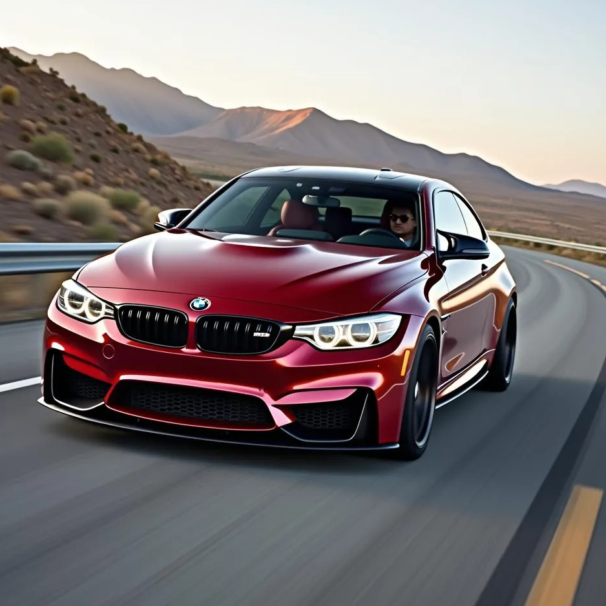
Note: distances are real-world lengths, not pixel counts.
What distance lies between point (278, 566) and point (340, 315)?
1483mm

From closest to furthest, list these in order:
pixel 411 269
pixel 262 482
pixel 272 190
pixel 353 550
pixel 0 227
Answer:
pixel 353 550 < pixel 262 482 < pixel 411 269 < pixel 272 190 < pixel 0 227

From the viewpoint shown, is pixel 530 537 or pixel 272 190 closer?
pixel 530 537

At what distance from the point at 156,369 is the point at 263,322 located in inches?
21.3

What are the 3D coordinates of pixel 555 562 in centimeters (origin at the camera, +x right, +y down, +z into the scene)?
(101, 103, 439)

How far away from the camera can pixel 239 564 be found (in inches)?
156

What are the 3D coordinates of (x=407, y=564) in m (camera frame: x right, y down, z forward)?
(0.40, 0.99, 4.17)

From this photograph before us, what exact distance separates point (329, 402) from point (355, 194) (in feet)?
7.04

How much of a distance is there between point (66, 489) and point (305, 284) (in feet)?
4.91

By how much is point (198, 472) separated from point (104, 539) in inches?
41.1

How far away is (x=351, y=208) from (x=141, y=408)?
2.51 metres

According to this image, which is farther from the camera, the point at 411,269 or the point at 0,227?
the point at 0,227

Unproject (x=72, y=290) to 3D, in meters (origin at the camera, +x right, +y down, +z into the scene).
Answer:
(-1.16, -0.06, 5.50)

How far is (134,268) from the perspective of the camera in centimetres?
553

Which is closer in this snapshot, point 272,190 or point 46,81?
point 272,190

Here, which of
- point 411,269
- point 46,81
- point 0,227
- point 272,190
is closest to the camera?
point 411,269

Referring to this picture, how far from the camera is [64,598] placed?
3.45 metres

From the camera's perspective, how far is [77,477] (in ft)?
16.0

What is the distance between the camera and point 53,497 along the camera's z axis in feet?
15.0

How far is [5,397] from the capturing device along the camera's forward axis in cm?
648

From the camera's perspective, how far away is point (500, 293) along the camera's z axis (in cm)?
807

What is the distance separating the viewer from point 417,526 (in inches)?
184

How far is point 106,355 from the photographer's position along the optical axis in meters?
5.15
